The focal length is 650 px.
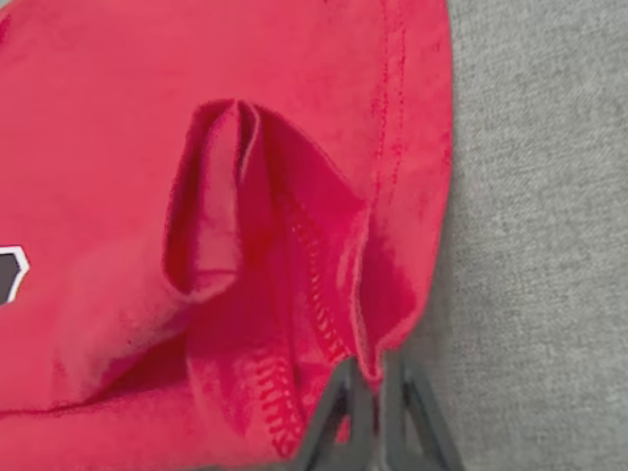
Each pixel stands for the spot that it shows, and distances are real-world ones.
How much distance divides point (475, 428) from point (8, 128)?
0.685ft

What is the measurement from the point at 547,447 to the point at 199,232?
7.9 centimetres

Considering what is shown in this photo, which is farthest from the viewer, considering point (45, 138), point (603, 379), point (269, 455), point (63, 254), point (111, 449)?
point (45, 138)

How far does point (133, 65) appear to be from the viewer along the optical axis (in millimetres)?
225

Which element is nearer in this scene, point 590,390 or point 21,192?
point 590,390

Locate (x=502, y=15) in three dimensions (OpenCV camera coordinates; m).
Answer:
(0.046, -0.053, 0.161)

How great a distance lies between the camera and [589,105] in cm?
13.7

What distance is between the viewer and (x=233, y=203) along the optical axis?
13.5 cm

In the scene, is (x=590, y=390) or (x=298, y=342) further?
(x=298, y=342)

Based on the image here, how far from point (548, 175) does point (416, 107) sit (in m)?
0.04

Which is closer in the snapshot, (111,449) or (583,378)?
(583,378)

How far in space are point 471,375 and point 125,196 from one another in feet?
0.39

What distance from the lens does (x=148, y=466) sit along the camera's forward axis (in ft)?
0.50

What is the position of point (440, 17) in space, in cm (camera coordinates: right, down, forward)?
(3.2, -5.4, 16.9)

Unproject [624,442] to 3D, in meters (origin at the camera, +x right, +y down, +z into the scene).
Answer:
(0.053, 0.035, 0.104)

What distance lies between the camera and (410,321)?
125 mm

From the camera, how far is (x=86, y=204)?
206 millimetres

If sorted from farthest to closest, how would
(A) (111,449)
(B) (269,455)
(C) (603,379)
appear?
(A) (111,449) > (B) (269,455) > (C) (603,379)

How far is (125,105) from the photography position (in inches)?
8.55

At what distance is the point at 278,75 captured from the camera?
185mm

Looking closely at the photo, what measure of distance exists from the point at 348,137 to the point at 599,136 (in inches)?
2.32

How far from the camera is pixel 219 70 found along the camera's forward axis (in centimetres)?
19.9

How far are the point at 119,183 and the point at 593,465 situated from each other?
0.15 m
